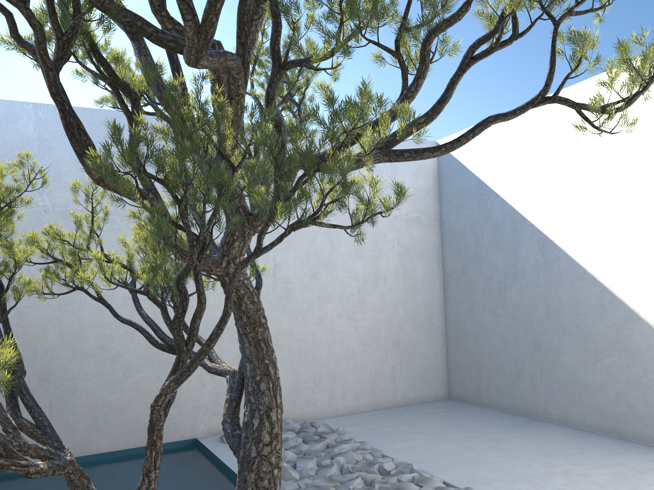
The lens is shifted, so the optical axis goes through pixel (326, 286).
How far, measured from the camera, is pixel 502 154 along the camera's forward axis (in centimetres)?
520

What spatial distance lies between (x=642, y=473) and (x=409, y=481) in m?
1.44

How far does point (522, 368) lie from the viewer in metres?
5.08

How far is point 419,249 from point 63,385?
11.7 ft

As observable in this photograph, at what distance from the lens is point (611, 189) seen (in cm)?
422

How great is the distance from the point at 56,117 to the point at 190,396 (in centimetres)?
248

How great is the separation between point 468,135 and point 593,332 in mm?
3451

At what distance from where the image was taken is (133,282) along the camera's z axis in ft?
7.93

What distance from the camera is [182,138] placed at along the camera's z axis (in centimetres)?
145

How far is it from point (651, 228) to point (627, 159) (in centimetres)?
54

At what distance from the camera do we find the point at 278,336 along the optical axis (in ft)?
17.0

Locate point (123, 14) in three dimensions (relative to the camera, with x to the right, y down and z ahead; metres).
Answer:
(-0.44, -0.58, 1.22)

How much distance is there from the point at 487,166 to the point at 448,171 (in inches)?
23.1

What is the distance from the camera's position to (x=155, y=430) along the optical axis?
1714mm

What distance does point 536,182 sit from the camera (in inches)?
191

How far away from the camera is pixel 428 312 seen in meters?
5.94

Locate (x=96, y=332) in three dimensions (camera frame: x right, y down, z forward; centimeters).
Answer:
(-183, 37, 449)

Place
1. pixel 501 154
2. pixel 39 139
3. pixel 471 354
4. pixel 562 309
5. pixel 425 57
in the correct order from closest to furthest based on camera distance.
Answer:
1. pixel 425 57
2. pixel 39 139
3. pixel 562 309
4. pixel 501 154
5. pixel 471 354

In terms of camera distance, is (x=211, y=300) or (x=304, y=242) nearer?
(x=211, y=300)

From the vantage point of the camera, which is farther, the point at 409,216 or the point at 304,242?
the point at 409,216

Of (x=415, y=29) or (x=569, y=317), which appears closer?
(x=415, y=29)

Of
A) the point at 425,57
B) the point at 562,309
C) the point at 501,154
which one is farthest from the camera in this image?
the point at 501,154

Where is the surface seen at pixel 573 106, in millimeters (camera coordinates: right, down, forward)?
(638, -463, 1460)
